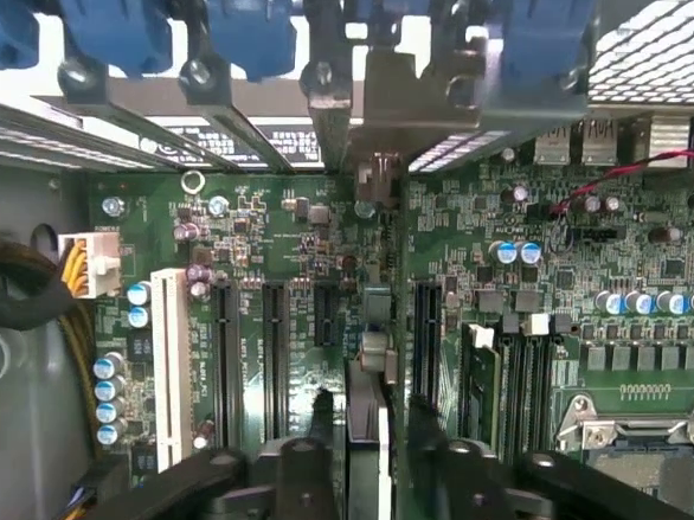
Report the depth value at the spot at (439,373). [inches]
I'd say 7.7 inches.
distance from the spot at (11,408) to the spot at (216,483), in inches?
That's roughly 4.4 inches.
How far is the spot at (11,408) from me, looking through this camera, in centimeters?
Close to 15.5 centimeters.
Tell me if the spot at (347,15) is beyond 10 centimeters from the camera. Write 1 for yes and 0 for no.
0
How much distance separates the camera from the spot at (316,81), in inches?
It's roughly 3.1 inches from the lens.
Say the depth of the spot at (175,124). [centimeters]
About 10.4 centimeters from the camera.
